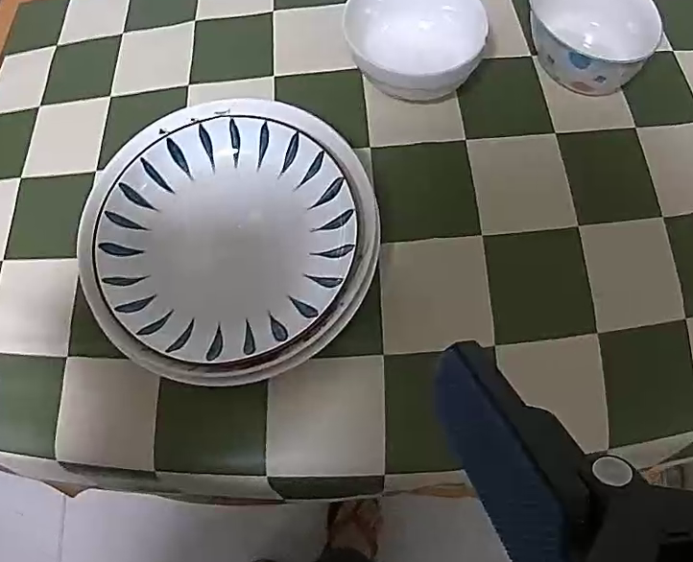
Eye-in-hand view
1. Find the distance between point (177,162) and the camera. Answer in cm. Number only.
40.5
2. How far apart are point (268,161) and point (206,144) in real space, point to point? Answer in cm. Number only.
4.7
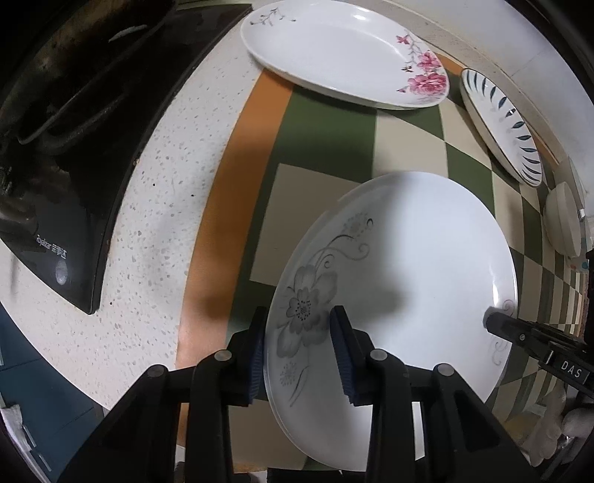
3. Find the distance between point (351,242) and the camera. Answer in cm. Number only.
12.4
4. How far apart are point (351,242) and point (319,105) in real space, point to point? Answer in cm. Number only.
13.5
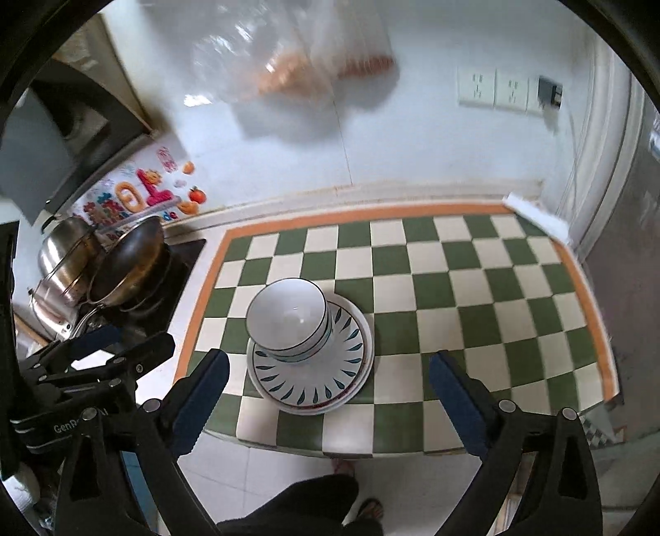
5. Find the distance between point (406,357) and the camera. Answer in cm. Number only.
37.3
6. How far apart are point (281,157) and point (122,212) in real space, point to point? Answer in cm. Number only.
66.0
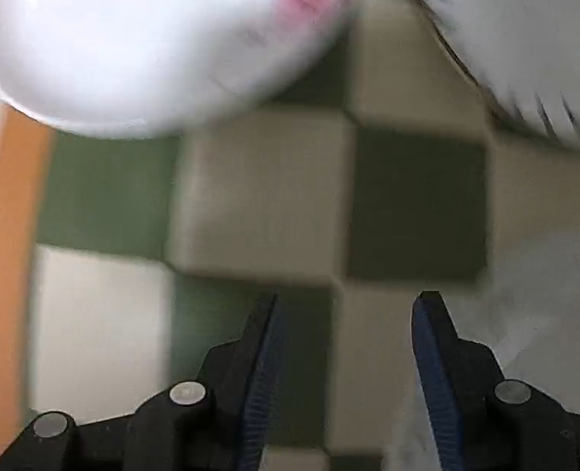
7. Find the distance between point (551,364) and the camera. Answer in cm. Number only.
22.2
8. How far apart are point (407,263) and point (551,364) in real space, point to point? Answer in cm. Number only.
10.1
